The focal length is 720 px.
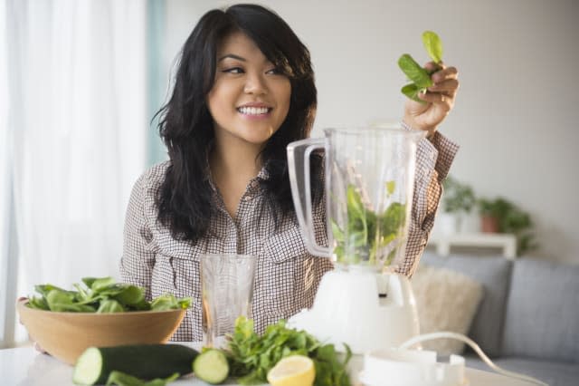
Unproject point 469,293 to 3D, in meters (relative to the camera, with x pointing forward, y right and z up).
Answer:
(3.01, 0.76, -0.42)

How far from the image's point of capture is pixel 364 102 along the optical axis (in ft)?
16.5

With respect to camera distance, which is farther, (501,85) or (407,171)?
(501,85)

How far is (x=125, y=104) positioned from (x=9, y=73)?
3.44 ft

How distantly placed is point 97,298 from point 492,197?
4364mm

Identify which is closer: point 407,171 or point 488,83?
point 407,171

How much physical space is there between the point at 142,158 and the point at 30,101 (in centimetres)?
110

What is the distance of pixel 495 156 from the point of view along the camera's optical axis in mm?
5012

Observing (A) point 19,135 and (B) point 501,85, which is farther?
(B) point 501,85

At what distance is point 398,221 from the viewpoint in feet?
3.41

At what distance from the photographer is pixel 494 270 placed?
3.11 m

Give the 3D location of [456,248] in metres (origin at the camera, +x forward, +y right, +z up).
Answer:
(5.09, 1.18, -0.39)

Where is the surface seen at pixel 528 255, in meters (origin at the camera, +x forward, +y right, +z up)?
(5.00, 1.67, -0.43)

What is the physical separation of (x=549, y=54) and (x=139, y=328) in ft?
15.0

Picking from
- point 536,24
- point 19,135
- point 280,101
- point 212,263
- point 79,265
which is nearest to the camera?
point 212,263

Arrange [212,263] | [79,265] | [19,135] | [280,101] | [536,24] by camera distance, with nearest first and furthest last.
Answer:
[212,263]
[280,101]
[19,135]
[79,265]
[536,24]

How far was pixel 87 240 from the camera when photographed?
11.3 ft

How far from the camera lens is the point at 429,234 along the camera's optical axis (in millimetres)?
1430

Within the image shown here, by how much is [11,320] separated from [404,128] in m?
2.16

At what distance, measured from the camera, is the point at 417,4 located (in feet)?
16.4

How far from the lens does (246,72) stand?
156 cm

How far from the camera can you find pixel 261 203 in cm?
162

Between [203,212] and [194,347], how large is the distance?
47cm
